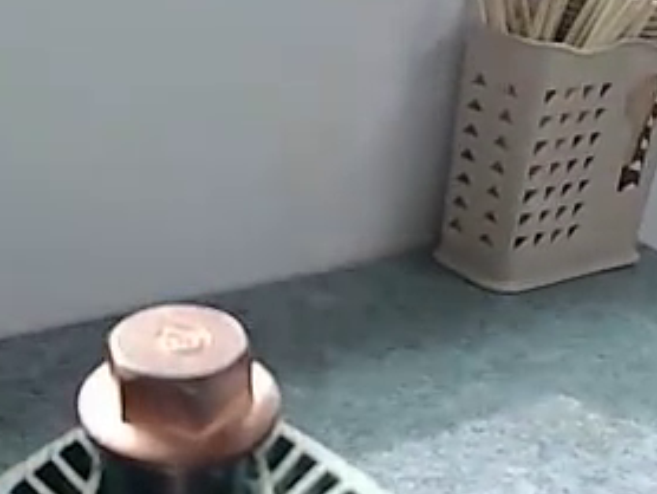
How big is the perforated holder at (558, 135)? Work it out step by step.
Real size ≈ 15.3 cm
Opposite edges: (543, 284), (576, 50)
Size in the image = √((576 - 543)² + (284 - 50)²) = 236 px
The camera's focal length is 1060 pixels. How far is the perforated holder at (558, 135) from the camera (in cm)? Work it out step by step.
Depth = focal length × real size / size in the image = 1060 × 15.3 / 236 = 68.7 cm
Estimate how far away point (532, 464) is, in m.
0.500
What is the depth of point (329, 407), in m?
0.530
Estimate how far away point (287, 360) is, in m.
0.569
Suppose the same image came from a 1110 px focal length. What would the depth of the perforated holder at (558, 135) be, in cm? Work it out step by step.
Depth = focal length × real size / size in the image = 1110 × 15.3 / 236 = 72.0 cm
